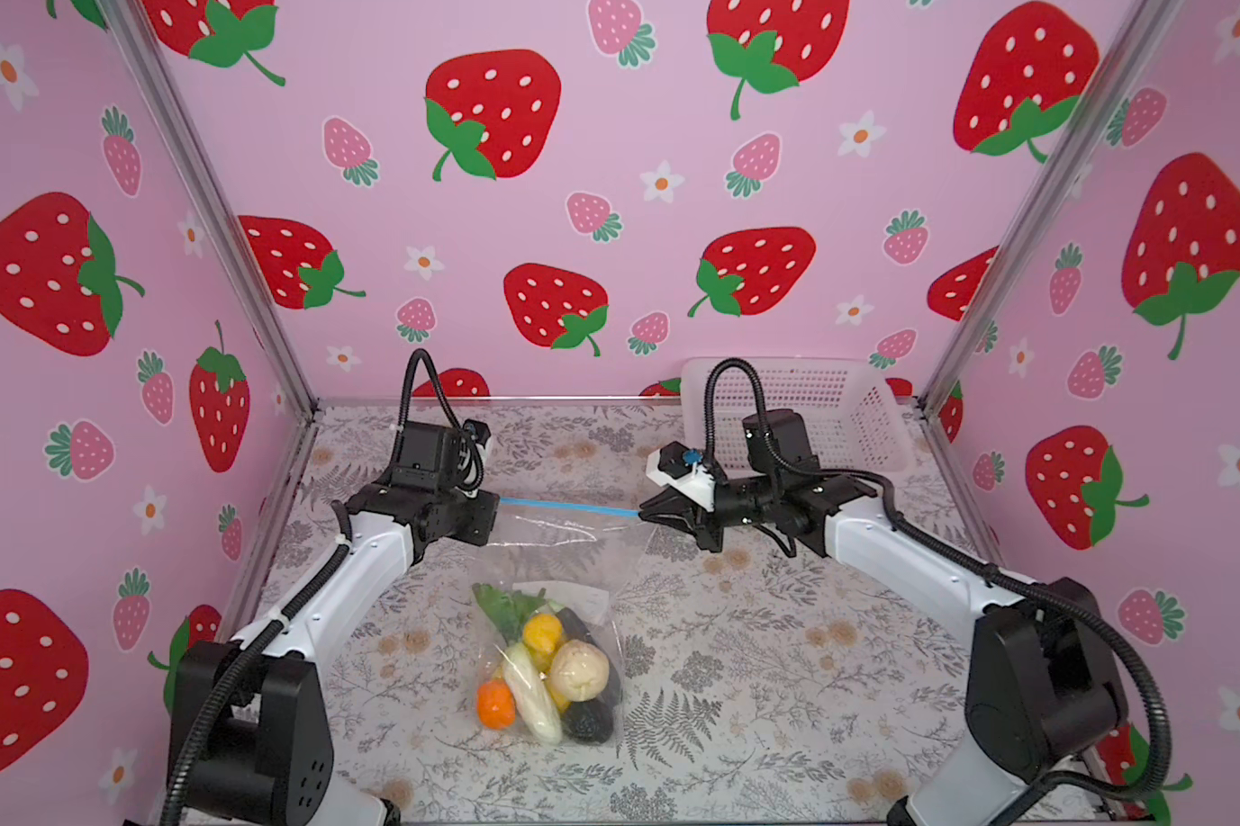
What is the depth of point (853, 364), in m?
1.213
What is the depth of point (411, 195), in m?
0.981
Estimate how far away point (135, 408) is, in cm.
82.2
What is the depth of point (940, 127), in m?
0.902
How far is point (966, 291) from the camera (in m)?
1.090
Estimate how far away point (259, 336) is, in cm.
111.3
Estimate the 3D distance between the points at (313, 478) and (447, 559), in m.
0.298
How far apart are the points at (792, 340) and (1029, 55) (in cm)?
49.1
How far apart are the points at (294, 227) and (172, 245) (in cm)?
16.8
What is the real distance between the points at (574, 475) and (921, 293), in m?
0.663
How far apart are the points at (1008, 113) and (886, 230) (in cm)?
20.1
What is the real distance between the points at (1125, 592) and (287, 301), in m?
1.289
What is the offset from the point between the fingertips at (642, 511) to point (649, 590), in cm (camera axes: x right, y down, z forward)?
2.4, 13.1, 15.3
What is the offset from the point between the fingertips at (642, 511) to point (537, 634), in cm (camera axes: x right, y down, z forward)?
-13.5, 15.8, 0.0
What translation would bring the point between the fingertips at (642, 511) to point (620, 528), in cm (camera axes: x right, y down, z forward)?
-1.6, 4.3, 22.2
